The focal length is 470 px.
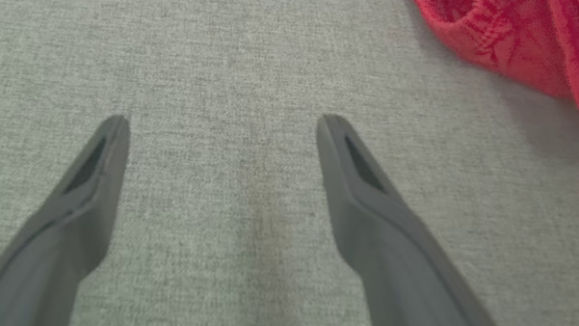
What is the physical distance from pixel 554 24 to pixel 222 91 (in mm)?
123

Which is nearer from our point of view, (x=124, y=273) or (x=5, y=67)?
(x=124, y=273)

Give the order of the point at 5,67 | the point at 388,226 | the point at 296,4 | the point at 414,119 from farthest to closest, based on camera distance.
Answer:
the point at 296,4 → the point at 414,119 → the point at 5,67 → the point at 388,226

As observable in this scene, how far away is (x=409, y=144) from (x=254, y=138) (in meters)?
0.059

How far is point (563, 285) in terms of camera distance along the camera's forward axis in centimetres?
16.9

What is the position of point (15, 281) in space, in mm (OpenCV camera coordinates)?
(-40, 18, 66)

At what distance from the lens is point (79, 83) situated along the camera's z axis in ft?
0.534

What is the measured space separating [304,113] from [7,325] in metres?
0.133

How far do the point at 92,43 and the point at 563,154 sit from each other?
19.0 cm

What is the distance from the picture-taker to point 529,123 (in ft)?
0.666

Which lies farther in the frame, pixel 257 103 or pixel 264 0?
pixel 264 0

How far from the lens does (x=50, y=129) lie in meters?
0.151

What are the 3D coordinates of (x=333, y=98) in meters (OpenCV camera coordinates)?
(0.017, -0.025, 0.186)

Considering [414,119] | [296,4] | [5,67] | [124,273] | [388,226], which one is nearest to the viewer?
[388,226]

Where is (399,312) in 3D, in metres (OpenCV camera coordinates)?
(0.016, 0.022, 0.074)

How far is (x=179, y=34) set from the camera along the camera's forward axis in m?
0.186

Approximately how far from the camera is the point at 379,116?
18.7cm

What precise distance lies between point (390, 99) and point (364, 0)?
0.062m

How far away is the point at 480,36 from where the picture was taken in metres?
0.198

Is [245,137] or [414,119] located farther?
[414,119]

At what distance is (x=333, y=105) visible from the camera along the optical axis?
18.4 cm

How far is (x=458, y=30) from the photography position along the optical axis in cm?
19.9

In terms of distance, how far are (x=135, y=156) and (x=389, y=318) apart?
105 millimetres
